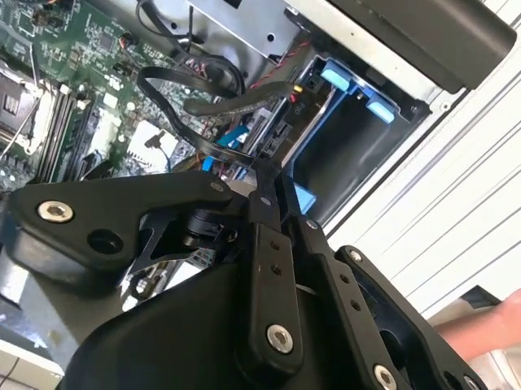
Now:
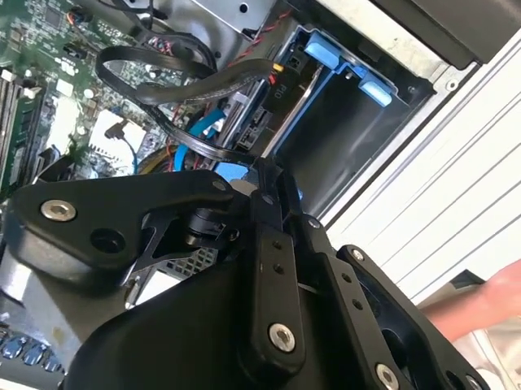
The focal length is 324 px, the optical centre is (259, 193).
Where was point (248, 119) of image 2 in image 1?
[271, 131]
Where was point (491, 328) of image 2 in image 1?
[509, 350]
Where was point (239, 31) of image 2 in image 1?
[266, 56]
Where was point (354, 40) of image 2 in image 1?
[362, 68]
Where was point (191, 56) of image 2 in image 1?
[222, 75]
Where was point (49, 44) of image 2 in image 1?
[101, 63]
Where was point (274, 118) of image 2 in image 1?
[293, 130]
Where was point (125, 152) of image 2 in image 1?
[159, 159]
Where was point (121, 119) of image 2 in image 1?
[158, 130]
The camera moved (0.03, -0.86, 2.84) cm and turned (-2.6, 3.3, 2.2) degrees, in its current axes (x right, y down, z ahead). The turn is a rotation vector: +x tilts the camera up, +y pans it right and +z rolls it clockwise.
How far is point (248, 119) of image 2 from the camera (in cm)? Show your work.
Match in image 1: (271, 131)
Lens distortion: small
With the camera's turn undone = (271, 131) rotated by (2.6, -3.3, -2.2) degrees = (250, 116)
Disparity in y = 116 − 119 = -3 px, too small to triangulate
Estimated depth ≈ 17.5 cm
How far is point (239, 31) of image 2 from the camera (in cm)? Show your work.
Match in image 1: (266, 56)
Lens distortion: small
With the camera's turn undone = (266, 56) rotated by (2.6, -3.3, -2.2) degrees = (242, 38)
Disparity in y = 38 − 31 = 7 px, too small to triangulate
Estimated depth ≈ 19.7 cm
